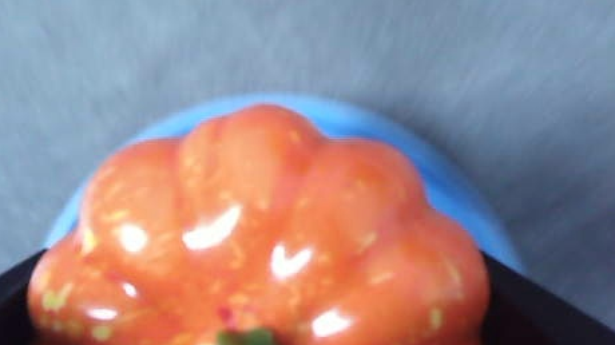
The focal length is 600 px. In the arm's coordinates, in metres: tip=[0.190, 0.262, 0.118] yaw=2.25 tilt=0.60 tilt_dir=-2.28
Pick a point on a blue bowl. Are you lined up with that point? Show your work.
Blue bowl: at (452, 195)
Where the gripper would land if it went straight down: (258, 265)
Offset right in the picture ≈ 0.057 m
Offset up in the picture ≈ 0.022 m
Picture right, in the arm's axes = (cos(yaw), sin(yaw)) = (cos(2.25), sin(2.25)) = (-0.628, 0.778)
Picture up, in the arm's axes = (-sin(yaw), cos(yaw)) = (-0.778, -0.628)
Move = offset right × picture right + offset up × picture up = 0.057 × (-0.628, 0.778) + 0.022 × (-0.778, -0.628) = (-0.053, 0.031) m
Goal = tip + move = (0.190, 0.262) + (-0.053, 0.031) = (0.137, 0.293) m
Length of the move = √((-0.053)² + 0.031²) = 0.061 m
Lined up (within 0.02 m)? 0.061 ≥ 0.02, so no
